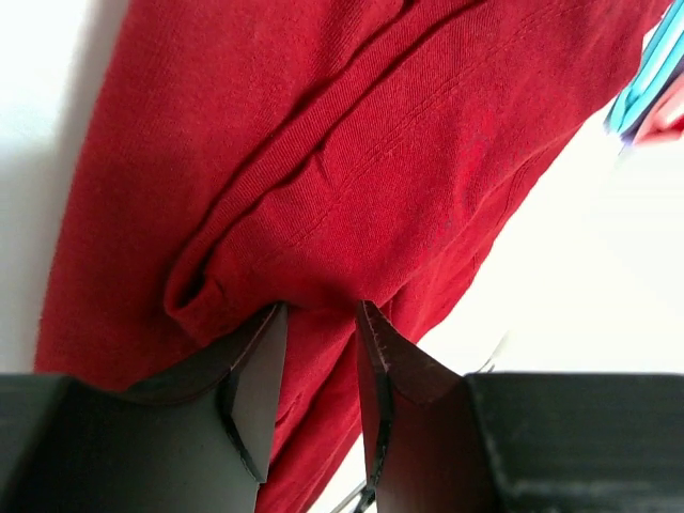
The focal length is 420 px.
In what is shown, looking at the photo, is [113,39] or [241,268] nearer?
[113,39]

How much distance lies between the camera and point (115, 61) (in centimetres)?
7.6

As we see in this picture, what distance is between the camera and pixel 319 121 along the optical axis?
118 millimetres

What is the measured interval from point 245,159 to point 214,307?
43mm

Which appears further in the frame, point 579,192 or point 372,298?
point 579,192

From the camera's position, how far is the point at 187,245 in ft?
0.36

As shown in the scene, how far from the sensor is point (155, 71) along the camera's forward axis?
0.263ft

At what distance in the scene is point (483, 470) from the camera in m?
0.03

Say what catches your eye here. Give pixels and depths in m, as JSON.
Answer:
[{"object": "red cloth", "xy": [406, 160], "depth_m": 0.145}]

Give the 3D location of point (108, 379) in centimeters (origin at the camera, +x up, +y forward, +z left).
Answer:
(-3.3, 11.5, 6.2)

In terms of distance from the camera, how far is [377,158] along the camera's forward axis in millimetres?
137

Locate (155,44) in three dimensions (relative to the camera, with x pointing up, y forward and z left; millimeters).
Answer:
(41, 78, 33)

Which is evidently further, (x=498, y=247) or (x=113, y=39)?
(x=498, y=247)

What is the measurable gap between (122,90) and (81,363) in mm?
70

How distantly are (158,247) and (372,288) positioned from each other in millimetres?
82

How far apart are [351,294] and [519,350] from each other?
0.69 metres

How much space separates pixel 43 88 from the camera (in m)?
0.07

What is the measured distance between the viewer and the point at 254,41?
0.09m
